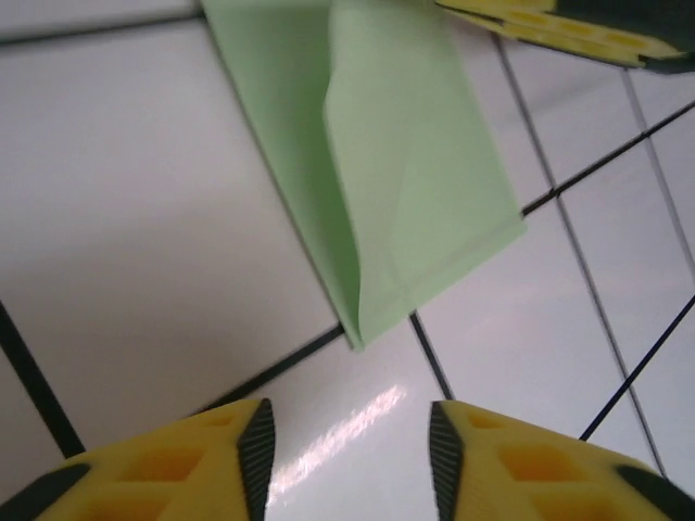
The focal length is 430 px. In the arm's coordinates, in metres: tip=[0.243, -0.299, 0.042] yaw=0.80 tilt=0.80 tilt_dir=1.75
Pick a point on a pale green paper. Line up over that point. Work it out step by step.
Pale green paper: at (353, 91)
Going straight down, the gripper lands at: (290, 399)
Error right in the image: about 0.020 m
Error up in the image: about 0.099 m
Image right, in the arm's axes = (cos(yaw), sin(yaw)) = (cos(0.80), sin(0.80)) = (0.697, 0.717)
Image up, in the arm's axes = (-sin(yaw), cos(yaw)) = (-0.717, 0.697)
Move = error right * image right + error up * image up = 0.020 * (0.697, 0.717) + 0.099 * (-0.717, 0.697) = (-0.057, 0.083) m
Goal = tip + move = (0.243, -0.299) + (-0.057, 0.083) = (0.186, -0.216) m
Length of the move = sqrt((-0.057)^2 + 0.083^2) = 0.101 m
Lined up to begin with (within 0.02 m)? 0.101 >= 0.02, so no
